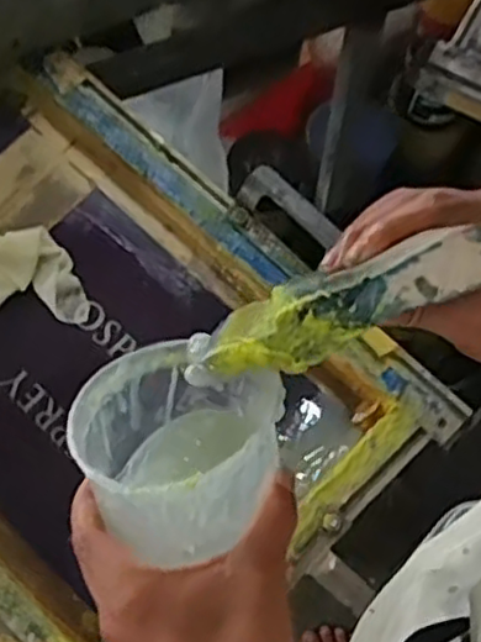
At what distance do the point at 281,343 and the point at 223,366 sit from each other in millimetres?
24

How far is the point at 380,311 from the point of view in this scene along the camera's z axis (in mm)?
309

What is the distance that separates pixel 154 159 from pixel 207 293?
0.412 ft

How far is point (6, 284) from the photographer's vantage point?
701 millimetres

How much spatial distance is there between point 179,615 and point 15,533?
1.067ft

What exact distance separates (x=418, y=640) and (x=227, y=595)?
0.13 m

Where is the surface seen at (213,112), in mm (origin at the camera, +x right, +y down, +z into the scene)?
(-40, -270, 1149)

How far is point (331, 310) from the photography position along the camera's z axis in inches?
12.18

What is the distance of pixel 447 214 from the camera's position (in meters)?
0.40

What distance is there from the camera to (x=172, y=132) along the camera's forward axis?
4.308 ft

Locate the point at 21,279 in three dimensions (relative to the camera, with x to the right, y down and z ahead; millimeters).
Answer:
(-194, -34, 706)

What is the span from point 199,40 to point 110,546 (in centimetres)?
64.7

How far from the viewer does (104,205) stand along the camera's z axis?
29.43 inches

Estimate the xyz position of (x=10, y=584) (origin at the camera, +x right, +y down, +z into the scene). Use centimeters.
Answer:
(-18.3, 20.7, 58.9)

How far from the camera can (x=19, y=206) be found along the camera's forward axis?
74.4 cm

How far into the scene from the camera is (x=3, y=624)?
57.5 cm

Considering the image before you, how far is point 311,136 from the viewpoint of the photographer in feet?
4.00

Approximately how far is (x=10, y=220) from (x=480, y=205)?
1.541 feet
